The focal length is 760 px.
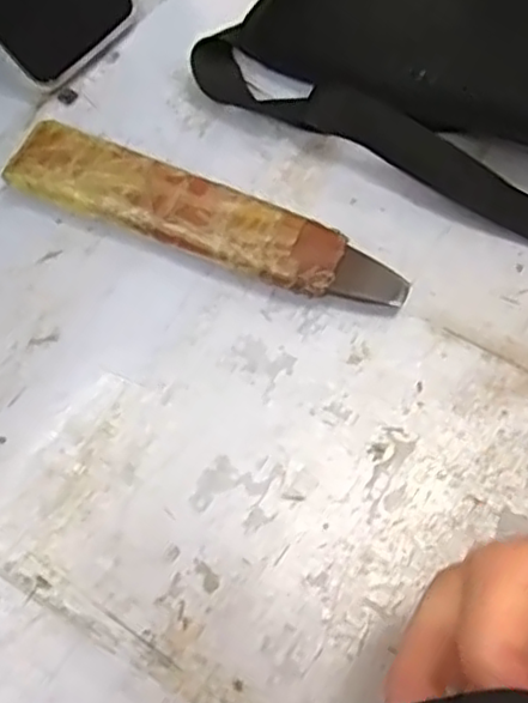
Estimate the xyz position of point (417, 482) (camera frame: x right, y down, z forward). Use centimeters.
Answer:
(6.2, 5.3, 31.0)

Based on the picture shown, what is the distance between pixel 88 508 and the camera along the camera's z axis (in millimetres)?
303

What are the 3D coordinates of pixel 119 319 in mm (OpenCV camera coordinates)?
(-65, -14, 341)

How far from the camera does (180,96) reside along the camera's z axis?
390 mm

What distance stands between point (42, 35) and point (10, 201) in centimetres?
8.7

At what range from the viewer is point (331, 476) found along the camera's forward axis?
0.31m

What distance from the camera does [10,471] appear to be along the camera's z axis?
308mm

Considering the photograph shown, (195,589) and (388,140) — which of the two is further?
(388,140)

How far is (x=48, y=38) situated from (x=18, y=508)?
0.754ft

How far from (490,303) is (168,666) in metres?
0.20

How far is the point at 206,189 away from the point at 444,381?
137mm

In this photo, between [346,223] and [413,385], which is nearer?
[413,385]

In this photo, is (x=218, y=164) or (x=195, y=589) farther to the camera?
(x=218, y=164)

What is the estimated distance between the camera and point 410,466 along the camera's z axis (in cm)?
31.3

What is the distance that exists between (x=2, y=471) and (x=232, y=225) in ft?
0.47

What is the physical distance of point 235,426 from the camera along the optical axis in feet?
1.05

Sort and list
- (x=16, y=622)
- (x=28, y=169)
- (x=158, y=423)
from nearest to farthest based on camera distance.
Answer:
(x=16, y=622) < (x=158, y=423) < (x=28, y=169)

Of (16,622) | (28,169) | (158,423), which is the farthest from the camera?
(28,169)

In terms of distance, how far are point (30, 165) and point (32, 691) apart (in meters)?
0.22

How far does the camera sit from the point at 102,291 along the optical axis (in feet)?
1.14

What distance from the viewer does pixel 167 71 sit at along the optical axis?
39.5cm

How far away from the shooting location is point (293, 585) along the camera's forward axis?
29.3cm

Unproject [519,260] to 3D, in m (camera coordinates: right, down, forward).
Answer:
(0.118, -0.042, 0.354)
